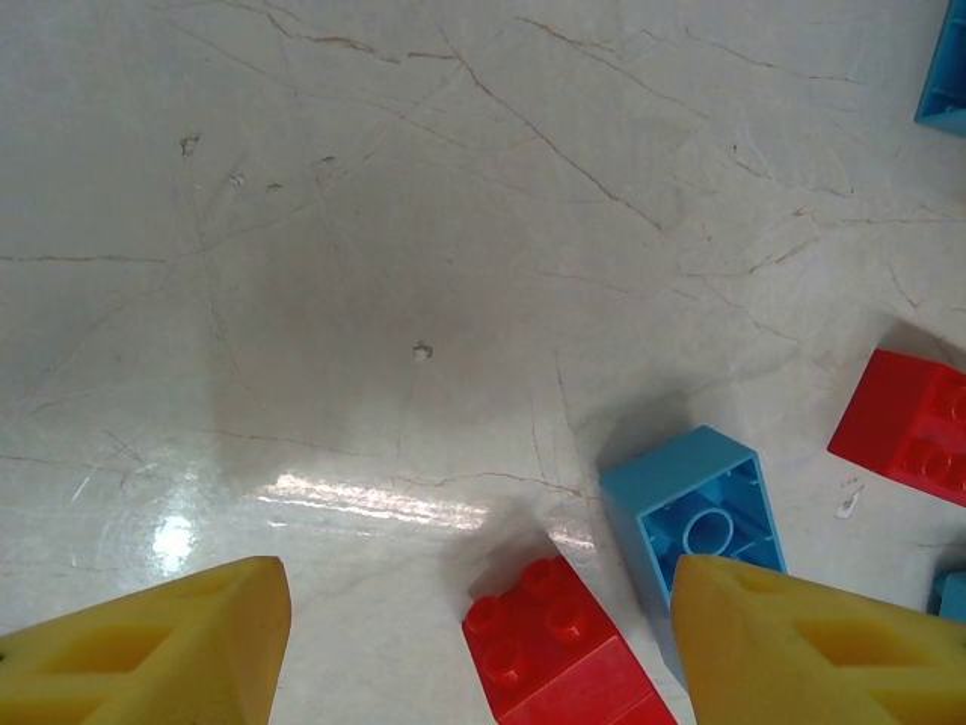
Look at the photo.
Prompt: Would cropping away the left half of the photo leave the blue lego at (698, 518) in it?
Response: Yes

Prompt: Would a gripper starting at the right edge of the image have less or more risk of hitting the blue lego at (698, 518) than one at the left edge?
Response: More

